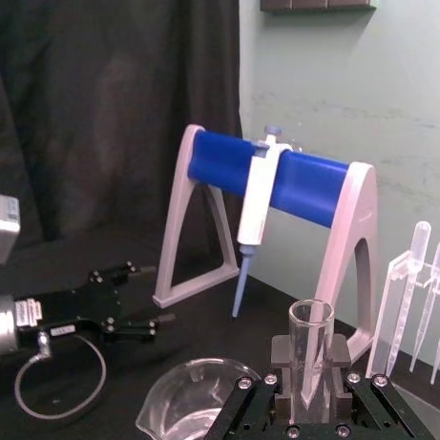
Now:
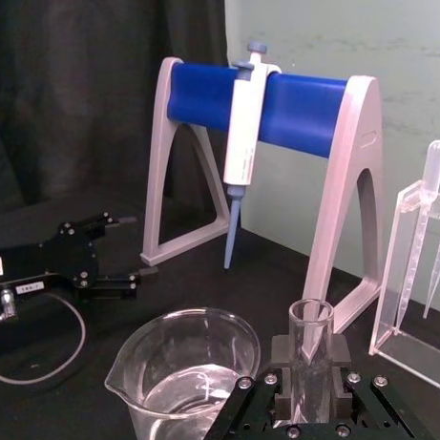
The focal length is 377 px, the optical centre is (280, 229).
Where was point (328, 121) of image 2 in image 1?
[332, 197]
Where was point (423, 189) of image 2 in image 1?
[411, 258]
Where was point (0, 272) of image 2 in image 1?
[39, 316]
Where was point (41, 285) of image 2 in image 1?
[72, 329]
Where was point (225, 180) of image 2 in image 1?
[238, 240]
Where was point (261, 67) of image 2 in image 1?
[276, 146]
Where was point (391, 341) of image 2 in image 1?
hidden
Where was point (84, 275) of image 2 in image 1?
[111, 320]
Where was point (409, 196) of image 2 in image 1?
[399, 265]
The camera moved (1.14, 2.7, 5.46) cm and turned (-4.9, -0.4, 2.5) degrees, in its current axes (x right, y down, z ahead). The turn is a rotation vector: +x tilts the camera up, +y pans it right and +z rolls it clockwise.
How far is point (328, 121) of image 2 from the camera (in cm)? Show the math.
Match in image 1: (332, 197)
Lens distortion: small
Without the rotation = (332, 197) rotated by (4.9, 0.4, -2.5) degrees = (333, 162)
Parallax in y = 162 − 121 = 41 px
Pixels from centre = 162 − 229 = -67 px
Depth = (focal length × move down − pixels from centre × move ahead) ÷ parallax = (377 × 2.7 − (-67) × 5.46) ÷ 41 = (1017.9 − (-365.82)) ÷ 41 = 1383.72 ÷ 41 = 33.7 cm
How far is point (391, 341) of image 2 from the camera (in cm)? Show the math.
Match in image 1: hidden, so can't triangulate
Estimated depth ≈ 41.0 cm
